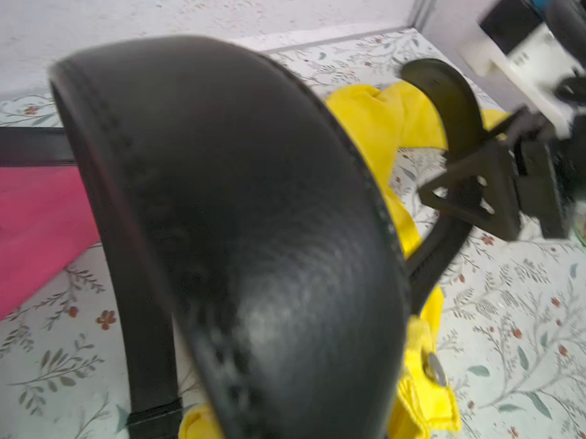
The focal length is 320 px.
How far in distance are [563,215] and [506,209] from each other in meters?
0.032

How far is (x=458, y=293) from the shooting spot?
1.198 ft

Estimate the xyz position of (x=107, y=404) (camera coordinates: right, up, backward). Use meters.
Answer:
(-0.152, -0.143, -0.287)

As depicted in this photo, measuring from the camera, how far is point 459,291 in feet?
1.202

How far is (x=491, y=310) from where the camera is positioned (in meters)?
0.360

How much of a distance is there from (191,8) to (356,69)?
0.931 feet

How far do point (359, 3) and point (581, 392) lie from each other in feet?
2.198

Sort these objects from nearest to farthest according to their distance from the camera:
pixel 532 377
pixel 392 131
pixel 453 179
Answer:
1. pixel 453 179
2. pixel 532 377
3. pixel 392 131

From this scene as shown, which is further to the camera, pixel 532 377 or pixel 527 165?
pixel 532 377

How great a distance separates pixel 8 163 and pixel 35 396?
191 mm

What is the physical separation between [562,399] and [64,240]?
1.682 feet

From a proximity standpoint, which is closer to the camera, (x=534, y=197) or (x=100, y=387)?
(x=534, y=197)

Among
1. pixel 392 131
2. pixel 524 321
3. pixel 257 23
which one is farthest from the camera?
pixel 257 23

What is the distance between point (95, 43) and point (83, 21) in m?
0.030

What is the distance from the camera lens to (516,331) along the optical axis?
351 millimetres

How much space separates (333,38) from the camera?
2.031 feet

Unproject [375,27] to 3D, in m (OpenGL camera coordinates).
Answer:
(0.181, 0.398, -0.659)

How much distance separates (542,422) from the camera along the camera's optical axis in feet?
1.015

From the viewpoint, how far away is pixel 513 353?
1.109 feet

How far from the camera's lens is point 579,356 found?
34.5 centimetres

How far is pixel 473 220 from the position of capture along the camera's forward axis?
0.235m

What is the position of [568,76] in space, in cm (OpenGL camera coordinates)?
(16.5, 8.1, -17.1)

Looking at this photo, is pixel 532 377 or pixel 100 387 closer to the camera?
pixel 100 387
